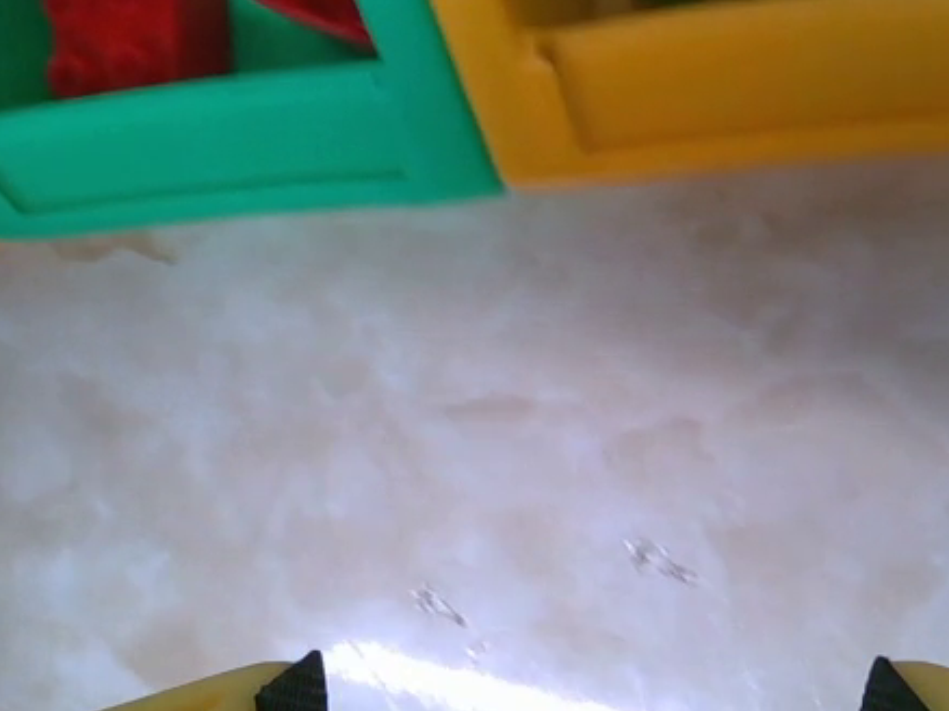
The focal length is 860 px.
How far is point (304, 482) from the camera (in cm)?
20.2
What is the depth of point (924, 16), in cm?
11.8
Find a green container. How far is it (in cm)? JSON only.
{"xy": [317, 124], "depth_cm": 14.8}
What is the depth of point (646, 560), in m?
0.180
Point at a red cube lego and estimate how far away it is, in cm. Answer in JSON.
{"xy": [139, 24], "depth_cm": 17.9}
